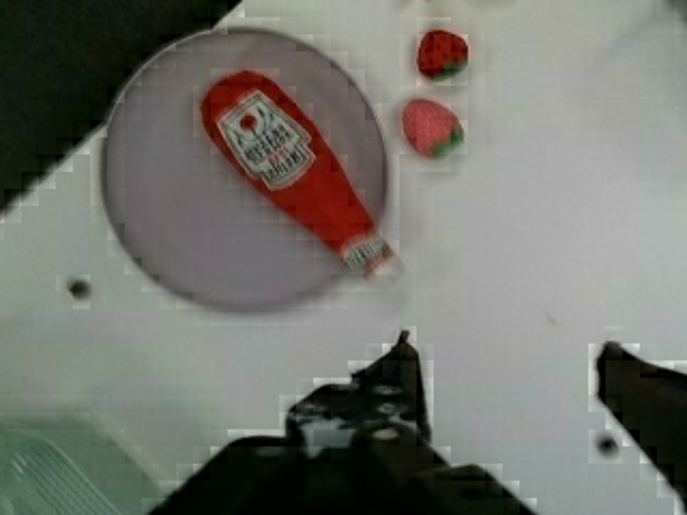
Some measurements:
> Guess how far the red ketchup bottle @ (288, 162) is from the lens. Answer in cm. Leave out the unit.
54.6
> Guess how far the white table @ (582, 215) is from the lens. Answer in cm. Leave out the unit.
58.9
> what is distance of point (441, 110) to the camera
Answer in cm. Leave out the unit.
58.3
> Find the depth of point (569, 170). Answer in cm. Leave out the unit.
59.1
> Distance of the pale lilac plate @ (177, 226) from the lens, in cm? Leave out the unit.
58.6
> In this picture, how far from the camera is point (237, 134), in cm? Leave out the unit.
54.9
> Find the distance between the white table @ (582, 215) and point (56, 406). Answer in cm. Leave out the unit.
49.5
